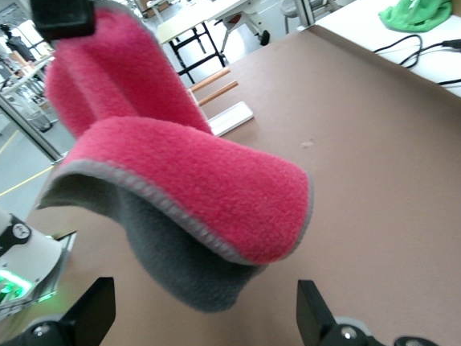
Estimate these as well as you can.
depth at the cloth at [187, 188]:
11.9 centimetres.
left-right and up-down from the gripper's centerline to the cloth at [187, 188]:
Left: 0.6 centimetres, up: 5.8 centimetres.
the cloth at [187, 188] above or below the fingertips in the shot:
Above.
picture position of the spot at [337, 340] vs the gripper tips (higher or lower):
Lower.
